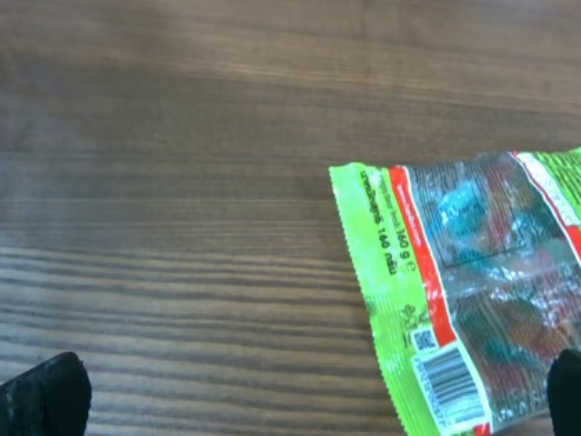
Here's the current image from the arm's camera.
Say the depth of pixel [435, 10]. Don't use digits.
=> Thirty-four centimetres
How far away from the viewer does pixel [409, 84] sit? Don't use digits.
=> Thirty centimetres
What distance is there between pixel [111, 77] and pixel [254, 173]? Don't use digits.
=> Eleven centimetres
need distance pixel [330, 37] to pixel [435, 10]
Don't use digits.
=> Ten centimetres
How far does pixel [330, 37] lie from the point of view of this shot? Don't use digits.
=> Thirty-one centimetres
